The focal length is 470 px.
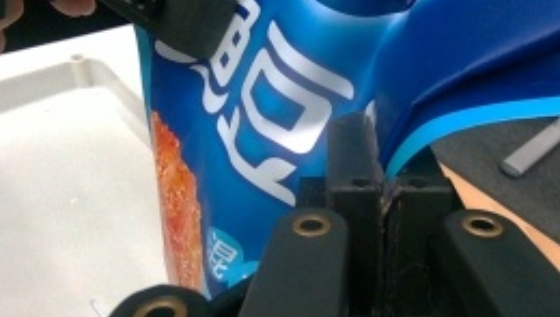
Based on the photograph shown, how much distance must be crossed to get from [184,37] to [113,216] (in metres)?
0.324

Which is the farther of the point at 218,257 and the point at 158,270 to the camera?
the point at 158,270

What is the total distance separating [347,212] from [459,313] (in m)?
0.023

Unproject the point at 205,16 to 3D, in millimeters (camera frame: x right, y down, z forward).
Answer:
(-19, -37, 122)

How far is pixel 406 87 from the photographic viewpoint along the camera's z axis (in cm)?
9.0

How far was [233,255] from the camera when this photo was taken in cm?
16.0

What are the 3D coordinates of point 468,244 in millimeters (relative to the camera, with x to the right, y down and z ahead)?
(27, 12, 65)

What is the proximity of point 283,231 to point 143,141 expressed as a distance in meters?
0.440

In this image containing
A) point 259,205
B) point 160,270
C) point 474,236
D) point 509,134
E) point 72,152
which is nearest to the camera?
point 474,236

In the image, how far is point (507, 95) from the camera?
0.239ft

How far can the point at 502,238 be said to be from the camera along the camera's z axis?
6.6 cm

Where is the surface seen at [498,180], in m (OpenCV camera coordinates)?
(0.682, 0.068, 1.409)

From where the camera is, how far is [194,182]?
0.163m

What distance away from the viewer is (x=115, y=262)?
0.385 m

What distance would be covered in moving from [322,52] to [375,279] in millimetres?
54

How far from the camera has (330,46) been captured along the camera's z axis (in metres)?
0.106

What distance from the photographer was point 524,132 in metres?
1.604

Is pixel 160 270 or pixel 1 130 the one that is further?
pixel 1 130

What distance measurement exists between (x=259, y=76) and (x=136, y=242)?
309mm

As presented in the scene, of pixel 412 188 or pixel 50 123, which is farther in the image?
pixel 50 123

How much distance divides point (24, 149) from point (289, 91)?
42.6 centimetres

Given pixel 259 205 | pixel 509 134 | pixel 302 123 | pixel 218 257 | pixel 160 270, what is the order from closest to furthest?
1. pixel 302 123
2. pixel 259 205
3. pixel 218 257
4. pixel 160 270
5. pixel 509 134

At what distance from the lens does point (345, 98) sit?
0.112 metres
